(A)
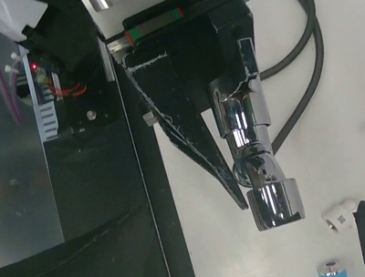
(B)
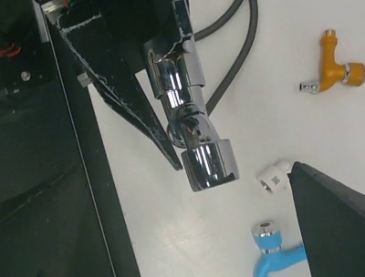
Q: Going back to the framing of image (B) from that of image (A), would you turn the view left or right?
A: Right
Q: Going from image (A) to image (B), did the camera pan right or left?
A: Right
